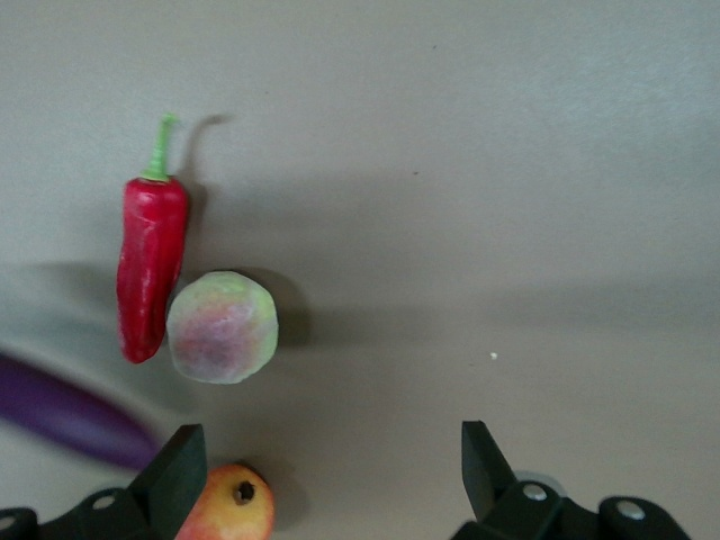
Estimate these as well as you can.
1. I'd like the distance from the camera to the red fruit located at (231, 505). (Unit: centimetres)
32.8 cm
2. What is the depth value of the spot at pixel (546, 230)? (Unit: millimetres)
280 mm
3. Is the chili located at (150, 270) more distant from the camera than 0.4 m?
no
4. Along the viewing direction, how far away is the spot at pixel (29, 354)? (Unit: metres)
0.378 m
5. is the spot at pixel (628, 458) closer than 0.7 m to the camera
yes
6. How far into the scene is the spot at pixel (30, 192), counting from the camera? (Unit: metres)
0.333 m
